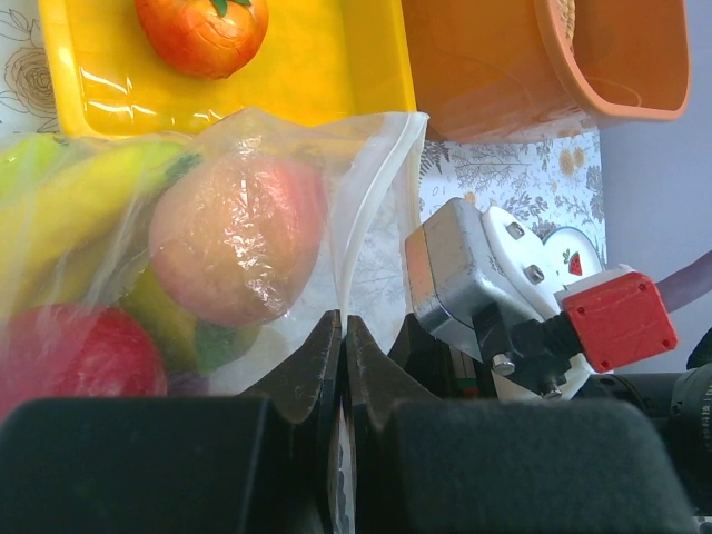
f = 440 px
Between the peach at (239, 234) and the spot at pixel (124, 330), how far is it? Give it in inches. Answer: around 2.9 inches
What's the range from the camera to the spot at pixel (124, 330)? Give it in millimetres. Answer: around 191 millimetres
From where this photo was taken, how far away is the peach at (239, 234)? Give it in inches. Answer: around 6.7 inches
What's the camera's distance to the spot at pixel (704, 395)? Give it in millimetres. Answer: around 147 millimetres
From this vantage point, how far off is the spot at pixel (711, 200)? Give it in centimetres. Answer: around 61.6 centimetres
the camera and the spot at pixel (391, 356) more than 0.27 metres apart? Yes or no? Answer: no
